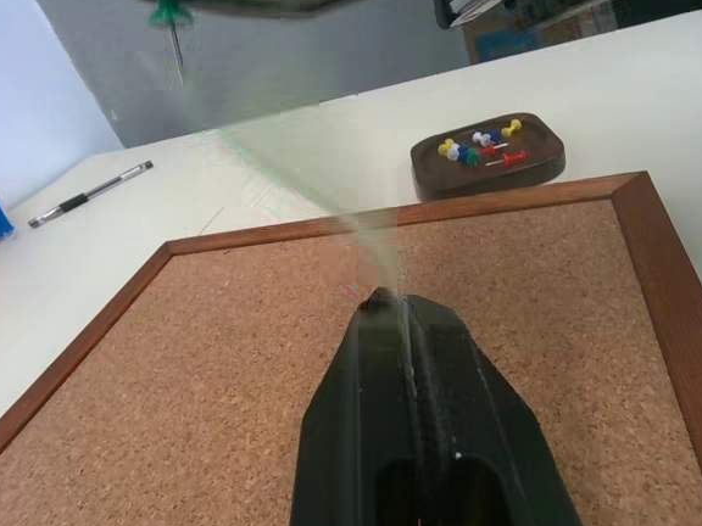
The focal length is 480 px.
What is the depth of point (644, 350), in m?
0.150
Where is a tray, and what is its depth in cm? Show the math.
Position in the image: (540, 167)
Opposite edges: (412, 166), (563, 144)
Apparent size = √((563 - 412)² + (166 - 144)²) = 153 px
Actual size ≈ 9.2 cm
Distance = focal length × actual size / apparent size = 480 × 9.2 / 153 = 28.9 cm
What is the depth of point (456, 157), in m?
0.306
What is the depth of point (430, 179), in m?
0.293
